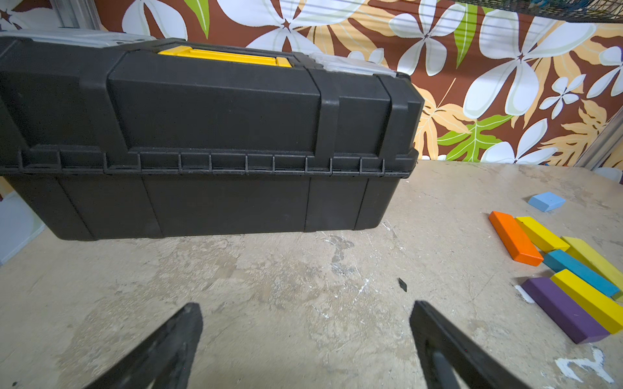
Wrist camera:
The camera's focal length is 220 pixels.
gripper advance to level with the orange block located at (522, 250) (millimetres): 162
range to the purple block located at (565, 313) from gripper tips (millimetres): 297
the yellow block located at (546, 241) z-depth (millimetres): 310
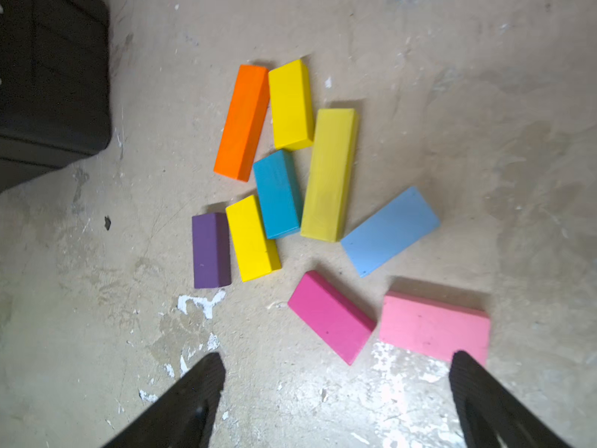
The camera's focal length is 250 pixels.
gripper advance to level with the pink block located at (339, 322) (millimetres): 63
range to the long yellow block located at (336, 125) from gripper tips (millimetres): 144
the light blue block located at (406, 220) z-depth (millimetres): 160
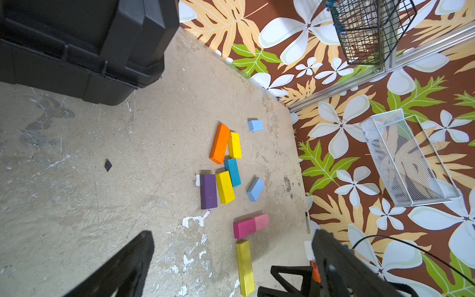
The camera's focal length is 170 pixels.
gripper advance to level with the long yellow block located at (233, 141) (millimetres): 307
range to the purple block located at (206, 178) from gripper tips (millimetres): 234
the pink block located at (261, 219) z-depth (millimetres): 418
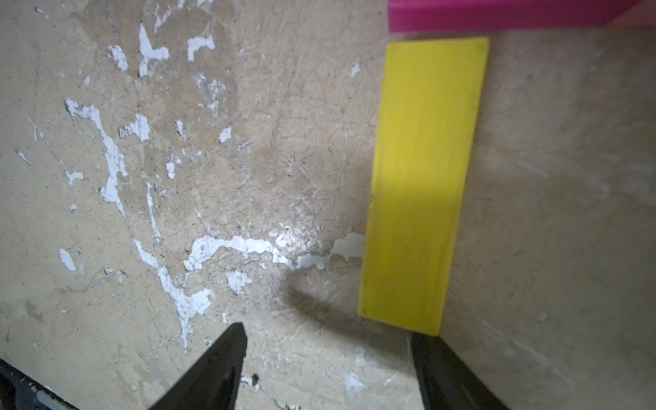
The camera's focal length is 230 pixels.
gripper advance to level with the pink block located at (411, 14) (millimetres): 25
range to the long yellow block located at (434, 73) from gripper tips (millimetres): 96
